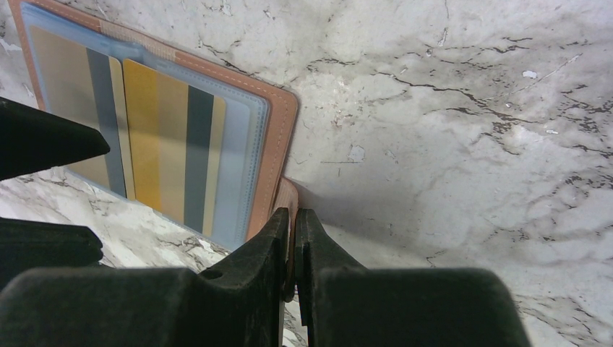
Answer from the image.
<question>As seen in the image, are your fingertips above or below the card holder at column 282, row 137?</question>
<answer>Below</answer>
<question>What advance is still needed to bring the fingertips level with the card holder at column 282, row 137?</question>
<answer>Roughly 20 mm</answer>
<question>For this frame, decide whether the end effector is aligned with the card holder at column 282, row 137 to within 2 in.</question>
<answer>Yes</answer>
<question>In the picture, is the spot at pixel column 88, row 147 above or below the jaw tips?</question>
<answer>Above</answer>
